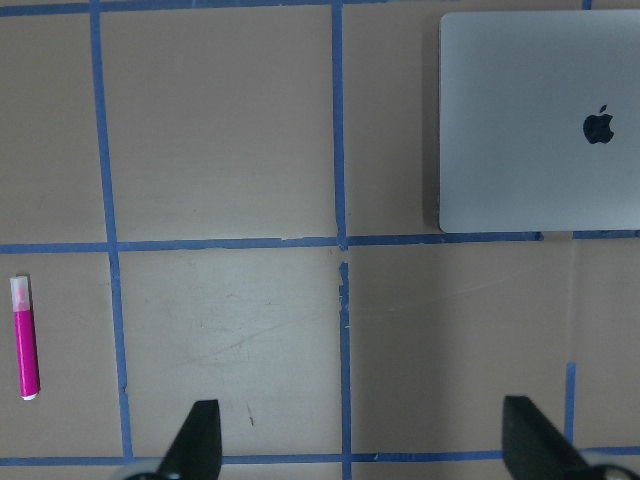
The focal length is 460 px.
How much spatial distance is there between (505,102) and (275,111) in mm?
229

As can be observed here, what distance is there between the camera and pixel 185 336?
0.498 meters

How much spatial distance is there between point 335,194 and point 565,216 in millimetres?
234

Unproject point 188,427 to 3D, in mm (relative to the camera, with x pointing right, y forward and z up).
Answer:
(-37, 127, -51)

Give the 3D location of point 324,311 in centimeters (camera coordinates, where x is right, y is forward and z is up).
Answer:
(0.2, 49.3, -7.4)

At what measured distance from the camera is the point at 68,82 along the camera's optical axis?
0.469m

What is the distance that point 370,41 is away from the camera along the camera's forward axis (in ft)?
1.512

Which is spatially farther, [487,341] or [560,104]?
[487,341]

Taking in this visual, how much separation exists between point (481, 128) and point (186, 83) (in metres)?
0.299

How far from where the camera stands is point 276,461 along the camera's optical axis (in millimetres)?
512

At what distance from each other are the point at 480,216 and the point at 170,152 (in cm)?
32.3

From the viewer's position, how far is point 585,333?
491mm

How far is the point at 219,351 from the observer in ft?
1.639

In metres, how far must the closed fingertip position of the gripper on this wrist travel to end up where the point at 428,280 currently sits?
0.343

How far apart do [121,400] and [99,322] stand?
9.0 centimetres

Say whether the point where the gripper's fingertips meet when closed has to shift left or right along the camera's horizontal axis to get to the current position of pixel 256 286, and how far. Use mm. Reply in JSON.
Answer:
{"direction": "left", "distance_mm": 82}

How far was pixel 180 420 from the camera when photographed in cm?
50.9

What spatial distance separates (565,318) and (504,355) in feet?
0.245

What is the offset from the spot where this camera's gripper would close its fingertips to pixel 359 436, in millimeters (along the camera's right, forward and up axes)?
(28, 348, -156)

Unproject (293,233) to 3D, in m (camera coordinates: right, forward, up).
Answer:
(-0.030, 0.484, 0.009)

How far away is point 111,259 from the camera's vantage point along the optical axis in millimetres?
489

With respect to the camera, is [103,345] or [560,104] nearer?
[560,104]

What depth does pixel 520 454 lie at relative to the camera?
5.20 inches

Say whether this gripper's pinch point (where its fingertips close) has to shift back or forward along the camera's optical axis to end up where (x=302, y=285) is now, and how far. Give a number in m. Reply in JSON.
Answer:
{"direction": "forward", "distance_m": 0.330}

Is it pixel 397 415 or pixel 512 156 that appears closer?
pixel 512 156
